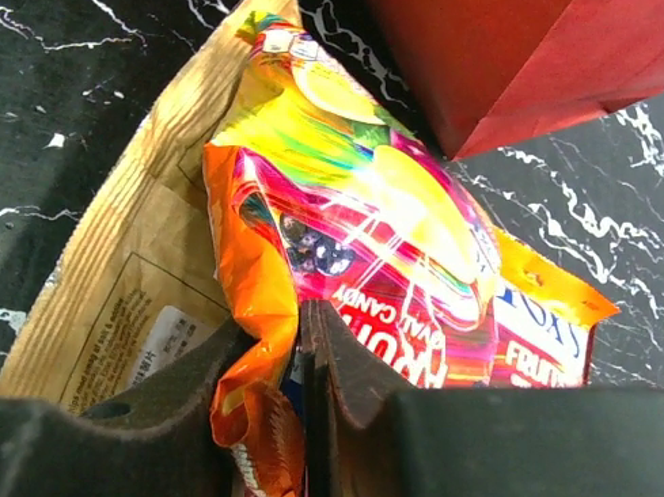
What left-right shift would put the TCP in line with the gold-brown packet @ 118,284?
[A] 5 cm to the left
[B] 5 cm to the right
A
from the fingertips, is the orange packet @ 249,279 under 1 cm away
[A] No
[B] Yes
A
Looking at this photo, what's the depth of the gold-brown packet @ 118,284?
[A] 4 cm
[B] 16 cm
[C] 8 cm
B
